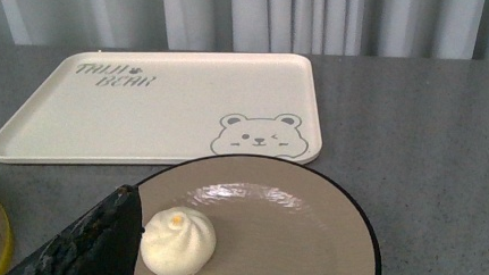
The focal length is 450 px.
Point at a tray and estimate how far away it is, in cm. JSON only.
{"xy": [110, 107], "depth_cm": 59.5}
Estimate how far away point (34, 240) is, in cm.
39.8
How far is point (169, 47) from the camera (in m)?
0.762
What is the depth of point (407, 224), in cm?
41.9
